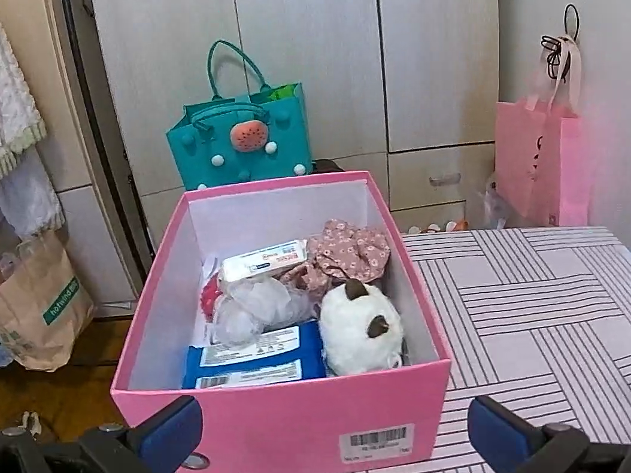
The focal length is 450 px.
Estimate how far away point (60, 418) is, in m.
1.181
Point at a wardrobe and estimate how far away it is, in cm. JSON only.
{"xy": [382, 20], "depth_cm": 96.9}
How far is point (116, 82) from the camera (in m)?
0.941
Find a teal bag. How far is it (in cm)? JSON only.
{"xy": [249, 136], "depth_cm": 89.0}
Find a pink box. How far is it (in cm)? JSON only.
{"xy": [279, 430], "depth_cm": 26.5}
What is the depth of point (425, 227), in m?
1.373
